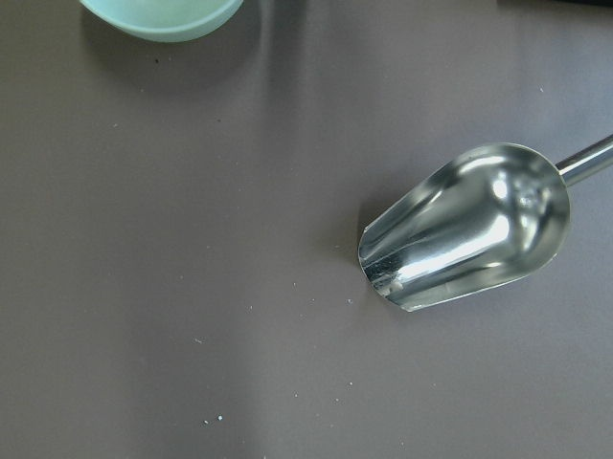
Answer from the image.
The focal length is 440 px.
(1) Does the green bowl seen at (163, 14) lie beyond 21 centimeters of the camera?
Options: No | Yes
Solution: Yes
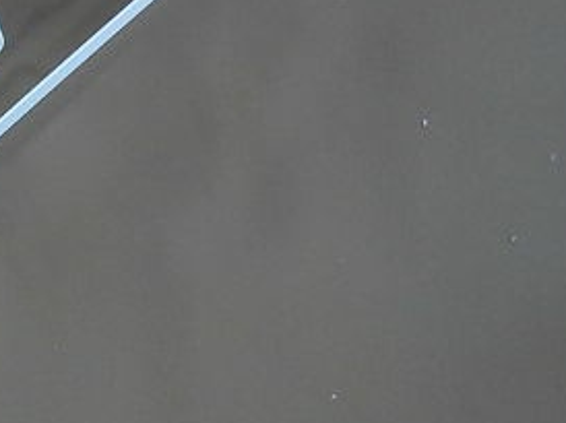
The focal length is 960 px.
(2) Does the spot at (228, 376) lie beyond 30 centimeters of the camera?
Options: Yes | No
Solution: Yes
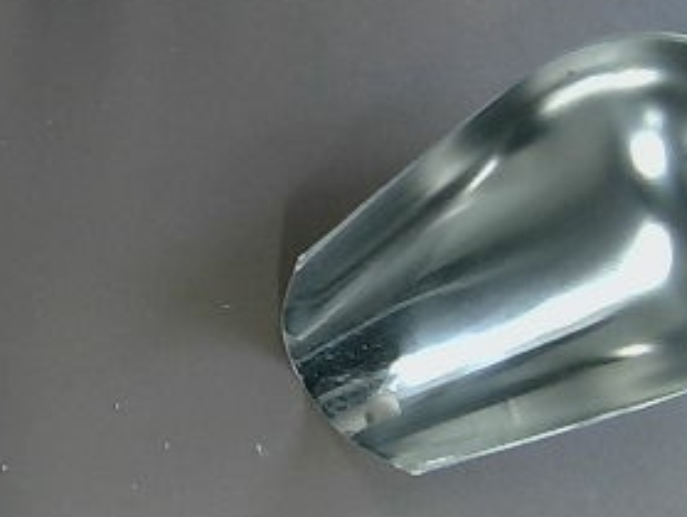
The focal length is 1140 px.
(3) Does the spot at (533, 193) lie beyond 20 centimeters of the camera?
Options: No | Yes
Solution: Yes
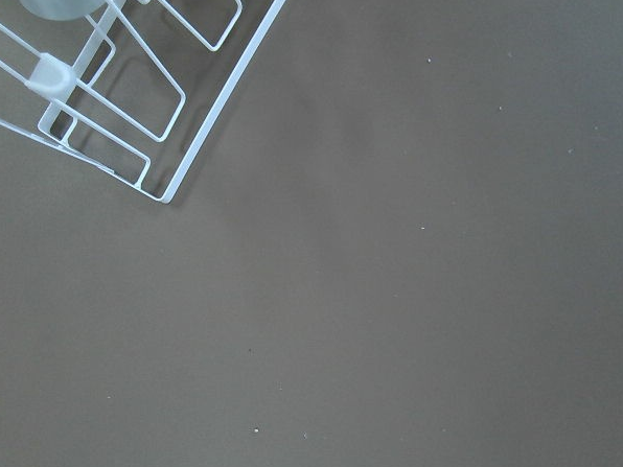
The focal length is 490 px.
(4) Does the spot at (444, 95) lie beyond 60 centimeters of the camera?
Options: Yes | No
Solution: No
